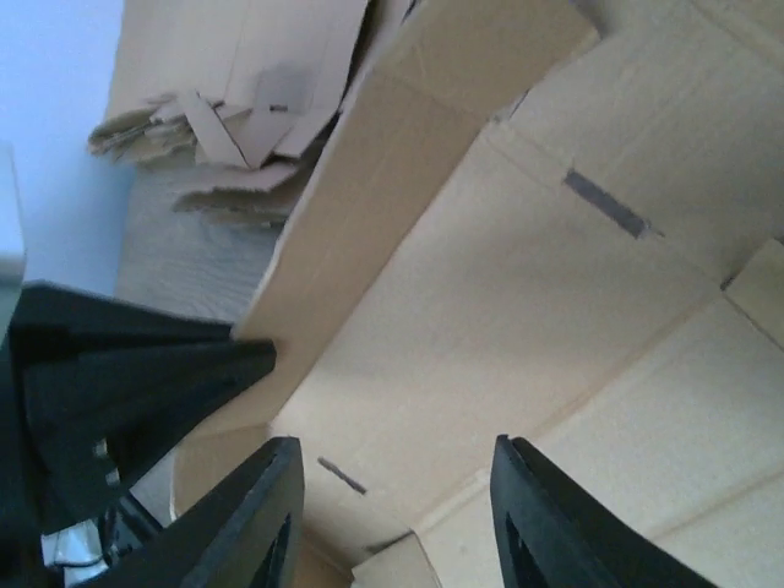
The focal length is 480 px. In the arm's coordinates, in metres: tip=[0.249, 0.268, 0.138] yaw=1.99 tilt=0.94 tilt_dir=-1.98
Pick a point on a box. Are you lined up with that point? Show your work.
Box: pixel (534, 297)
Spot straight below the gripper: (601, 432)
Offset right in the picture ≈ -0.010 m
Offset up in the picture ≈ 0.048 m
Picture right, in the arm's axes = (cos(yaw), sin(yaw)) = (cos(1.99), sin(1.99)) = (-0.407, 0.913)
Picture up, in the arm's axes = (-sin(yaw), cos(yaw)) = (-0.913, -0.407)
Move = offset right · picture right + offset up · picture up = -0.010 · (-0.407, 0.913) + 0.048 · (-0.913, -0.407) = (-0.040, -0.029) m
Target = tip + move = (0.249, 0.268) + (-0.040, -0.029) = (0.209, 0.239) m
Length of the move = √((-0.040)² + (-0.029)²) = 0.049 m
Lined up (within 0.02 m)? 0.049 ≥ 0.02, so no
